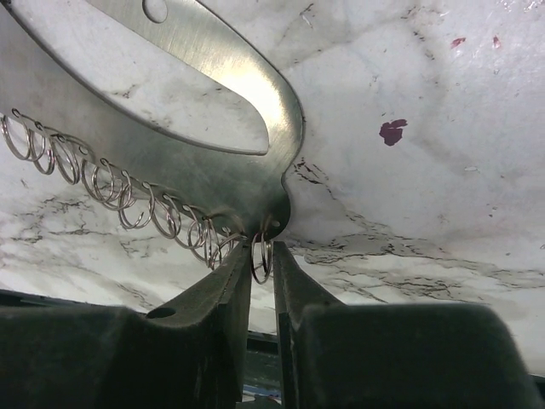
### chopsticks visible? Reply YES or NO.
NO

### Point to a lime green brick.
Lime green brick not found

### Where in the image can you see a metal plate?
(196, 170)

